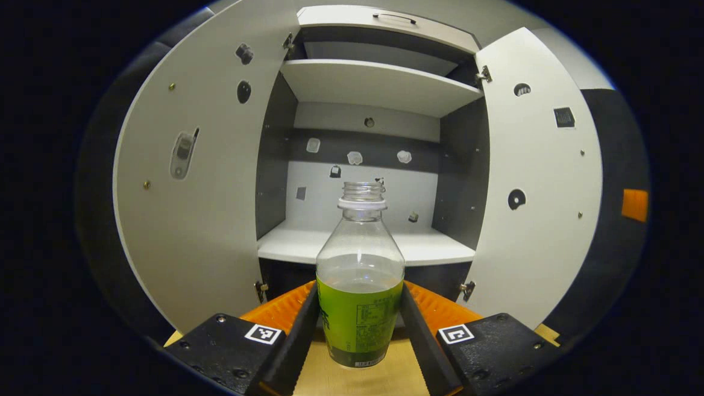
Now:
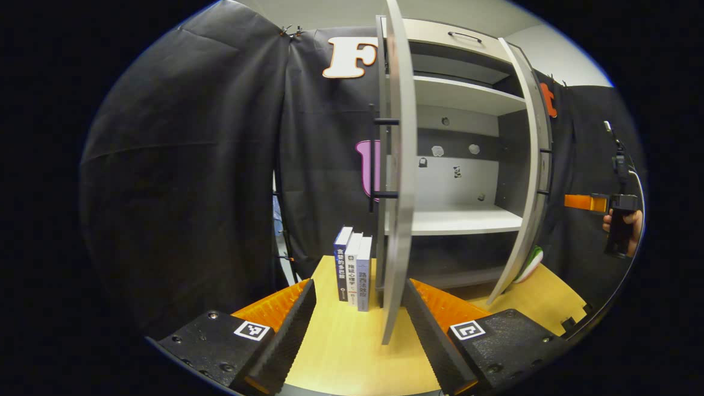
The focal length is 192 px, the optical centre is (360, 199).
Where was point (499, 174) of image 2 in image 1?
[438, 188]
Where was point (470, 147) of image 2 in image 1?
[399, 155]
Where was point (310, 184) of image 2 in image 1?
hidden
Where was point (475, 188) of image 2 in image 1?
[404, 207]
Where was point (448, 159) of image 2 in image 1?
[369, 168]
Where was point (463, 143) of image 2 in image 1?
[390, 149]
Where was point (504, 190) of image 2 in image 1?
[442, 209]
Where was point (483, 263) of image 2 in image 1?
hidden
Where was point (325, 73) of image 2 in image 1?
hidden
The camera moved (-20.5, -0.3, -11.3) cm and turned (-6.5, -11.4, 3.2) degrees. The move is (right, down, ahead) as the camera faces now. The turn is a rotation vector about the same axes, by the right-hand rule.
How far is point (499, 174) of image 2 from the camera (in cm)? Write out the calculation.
In image 1: (438, 188)
Lens distortion: too large to triangulate
Depth by eye: about 63.2 cm
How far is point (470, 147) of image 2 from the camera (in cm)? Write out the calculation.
In image 1: (399, 155)
Lens distortion: too large to triangulate
Depth by eye: about 63.5 cm
